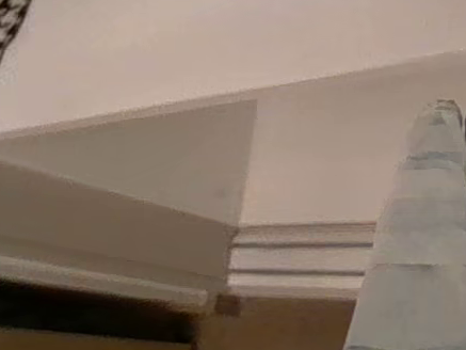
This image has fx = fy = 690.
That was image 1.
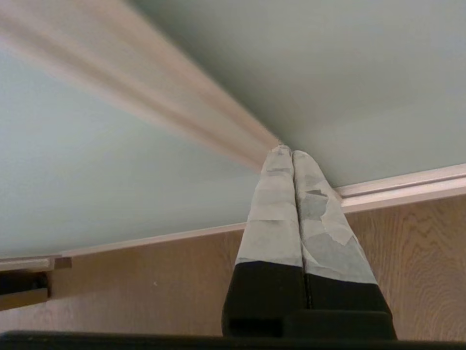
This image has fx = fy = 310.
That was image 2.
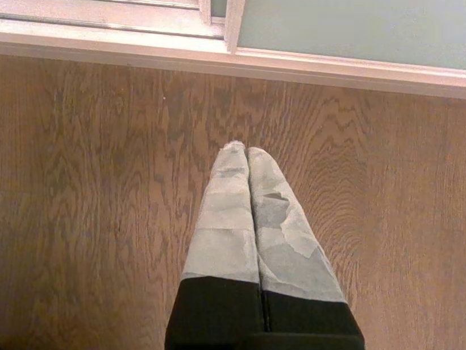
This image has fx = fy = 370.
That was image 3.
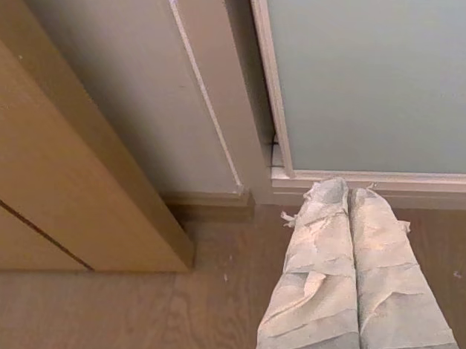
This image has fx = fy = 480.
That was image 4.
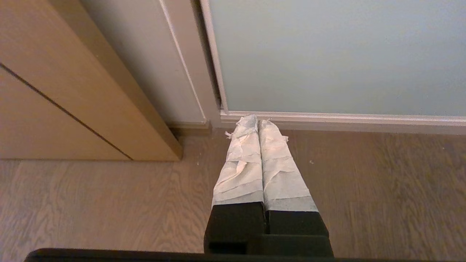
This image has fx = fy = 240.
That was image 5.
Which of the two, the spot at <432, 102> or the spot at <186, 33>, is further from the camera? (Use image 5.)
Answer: The spot at <432, 102>.
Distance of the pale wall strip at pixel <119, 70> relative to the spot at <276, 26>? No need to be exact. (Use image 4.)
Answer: 17cm.
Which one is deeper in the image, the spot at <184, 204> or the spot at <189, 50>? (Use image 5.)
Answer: The spot at <184, 204>.
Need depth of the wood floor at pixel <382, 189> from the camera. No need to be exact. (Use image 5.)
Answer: 69cm.
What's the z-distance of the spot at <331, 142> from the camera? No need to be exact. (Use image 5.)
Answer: 77cm.
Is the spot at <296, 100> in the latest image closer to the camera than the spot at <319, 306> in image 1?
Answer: Yep.
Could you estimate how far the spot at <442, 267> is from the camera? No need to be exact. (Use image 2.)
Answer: 63cm.
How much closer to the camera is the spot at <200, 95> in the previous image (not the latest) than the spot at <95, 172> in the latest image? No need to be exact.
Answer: 20cm.
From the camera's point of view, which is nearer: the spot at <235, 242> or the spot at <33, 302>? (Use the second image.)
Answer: The spot at <235, 242>.
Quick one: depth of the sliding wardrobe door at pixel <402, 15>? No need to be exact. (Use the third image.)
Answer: 41cm.
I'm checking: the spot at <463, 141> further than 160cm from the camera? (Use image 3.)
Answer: Nope.
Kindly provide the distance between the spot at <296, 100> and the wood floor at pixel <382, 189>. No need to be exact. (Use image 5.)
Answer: 37cm.
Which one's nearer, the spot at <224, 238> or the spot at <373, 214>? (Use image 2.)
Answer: The spot at <373, 214>.
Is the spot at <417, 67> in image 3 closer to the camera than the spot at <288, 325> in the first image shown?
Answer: Yep.
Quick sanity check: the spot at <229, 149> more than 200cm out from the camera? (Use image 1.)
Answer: Nope.
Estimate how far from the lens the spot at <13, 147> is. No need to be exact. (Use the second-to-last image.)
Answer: 48cm.
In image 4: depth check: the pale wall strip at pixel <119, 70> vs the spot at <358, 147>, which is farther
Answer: The spot at <358, 147>.
